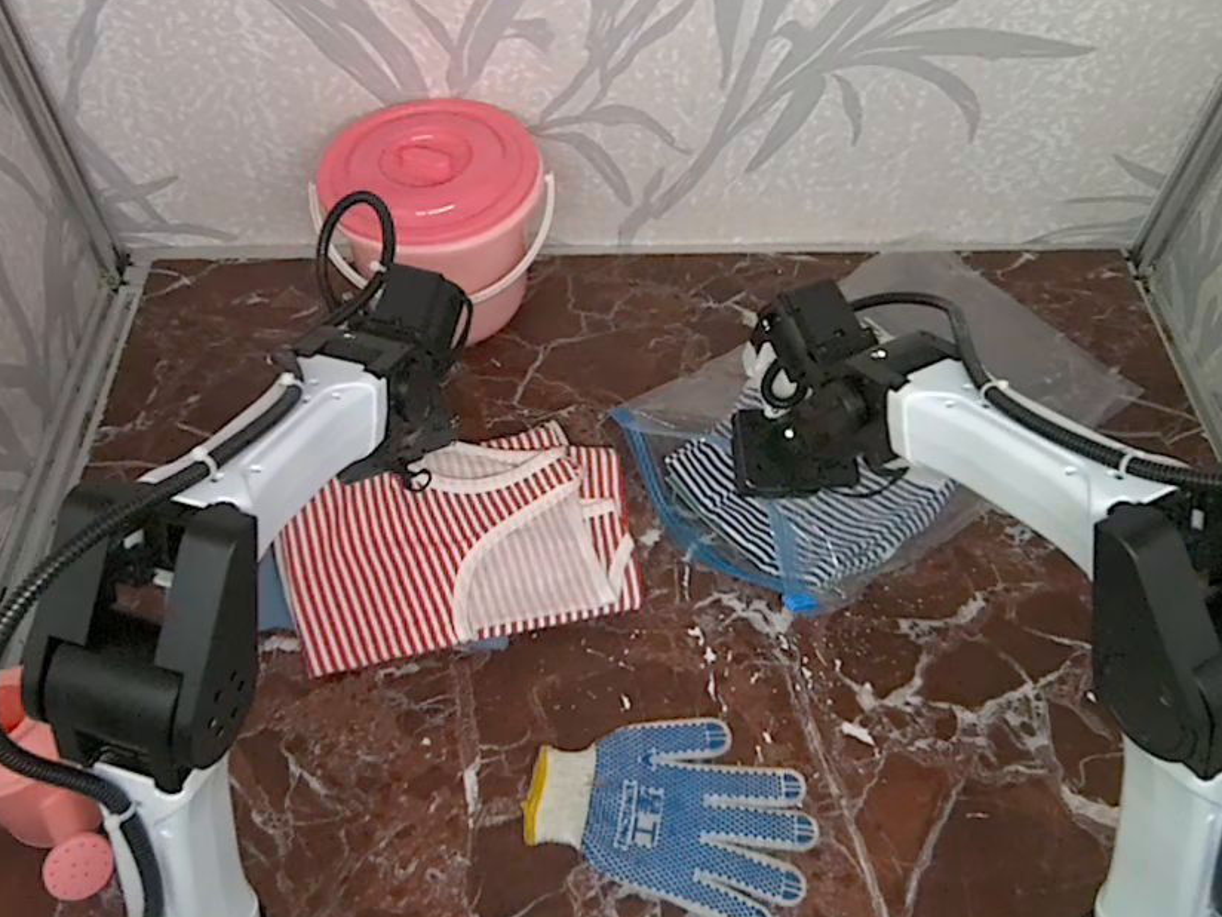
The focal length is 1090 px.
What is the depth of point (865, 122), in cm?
114.7
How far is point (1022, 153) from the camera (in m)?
1.183
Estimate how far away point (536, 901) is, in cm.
80.9
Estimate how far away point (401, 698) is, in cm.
90.6
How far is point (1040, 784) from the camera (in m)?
0.865
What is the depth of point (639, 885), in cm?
80.9
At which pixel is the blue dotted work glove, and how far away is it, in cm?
(648, 807), 84.6 cm
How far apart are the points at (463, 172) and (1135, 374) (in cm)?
71.6
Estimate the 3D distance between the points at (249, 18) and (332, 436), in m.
0.575
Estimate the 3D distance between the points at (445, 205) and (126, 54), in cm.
36.2
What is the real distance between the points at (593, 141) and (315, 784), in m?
0.678
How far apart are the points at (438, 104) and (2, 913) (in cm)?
79.5
